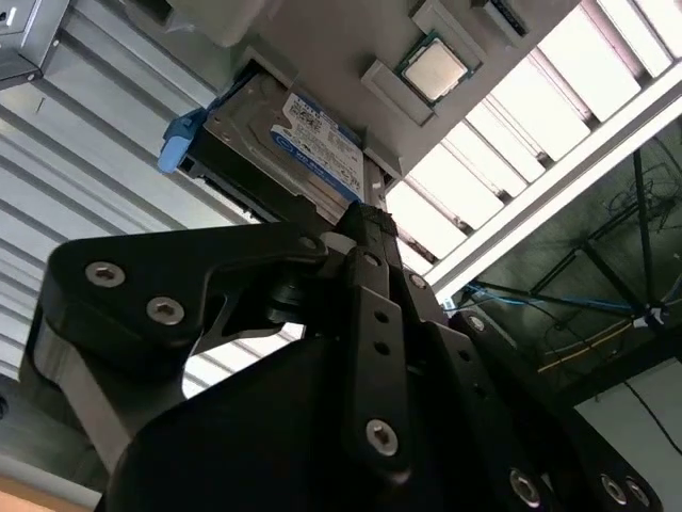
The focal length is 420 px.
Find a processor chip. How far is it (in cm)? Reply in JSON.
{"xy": [436, 66], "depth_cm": 27.3}
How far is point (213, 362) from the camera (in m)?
0.451
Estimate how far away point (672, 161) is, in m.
1.163
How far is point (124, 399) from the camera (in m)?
0.066
